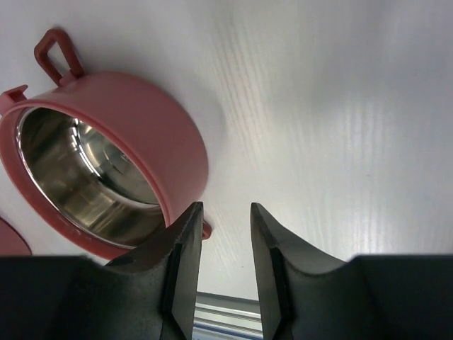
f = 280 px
Depth reading at the red handle at 54,35, in meters? Leave out the unit.
0.206
How far left or right of the fingertips is the red handle at 54,35, in meters? Leave out the unit. Count right as positive.
-0.129
